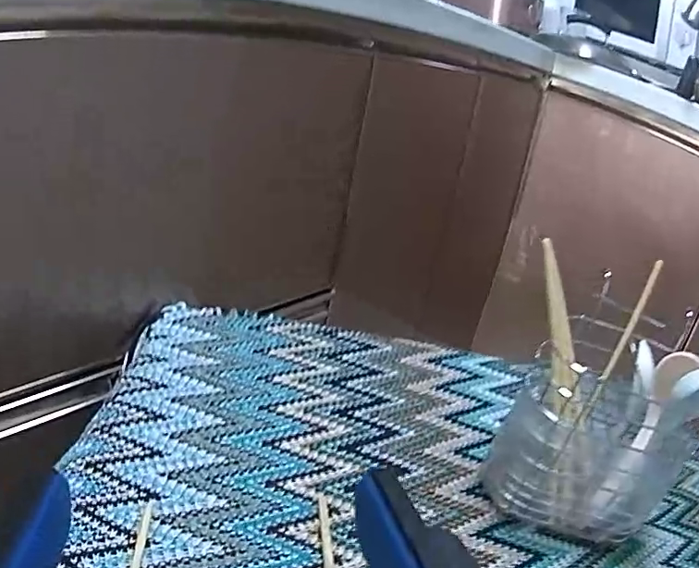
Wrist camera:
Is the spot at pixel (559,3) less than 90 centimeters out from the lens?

no

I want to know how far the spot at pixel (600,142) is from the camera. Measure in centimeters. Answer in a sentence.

Measured from the camera, the spot at pixel (600,142) is 102.4 centimeters away.

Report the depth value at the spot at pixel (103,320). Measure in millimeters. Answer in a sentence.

The spot at pixel (103,320) is at a depth of 473 millimeters.

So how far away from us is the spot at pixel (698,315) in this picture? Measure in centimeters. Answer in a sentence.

From the lens, the spot at pixel (698,315) is about 96.4 centimeters away.

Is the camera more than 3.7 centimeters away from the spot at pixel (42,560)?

yes

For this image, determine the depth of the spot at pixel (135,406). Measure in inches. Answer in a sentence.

The spot at pixel (135,406) appears at a camera distance of 15.7 inches.

